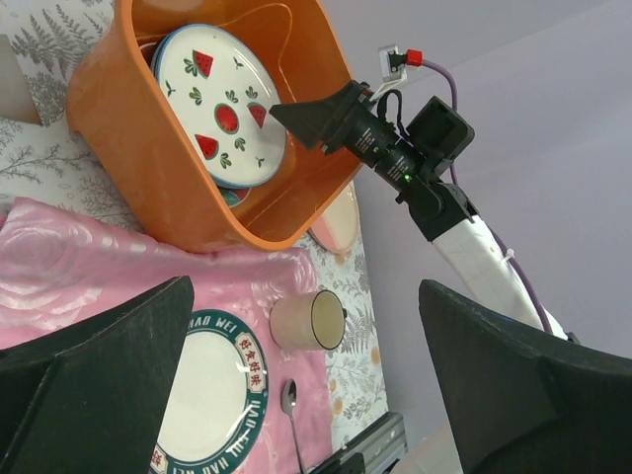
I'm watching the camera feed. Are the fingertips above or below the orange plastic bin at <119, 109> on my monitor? below
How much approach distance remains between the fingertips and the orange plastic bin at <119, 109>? about 22 cm
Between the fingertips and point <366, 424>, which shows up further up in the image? the fingertips
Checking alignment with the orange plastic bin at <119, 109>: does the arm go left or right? left
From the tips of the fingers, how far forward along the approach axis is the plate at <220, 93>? about 38 cm
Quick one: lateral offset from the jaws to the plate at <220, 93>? 11 cm to the left
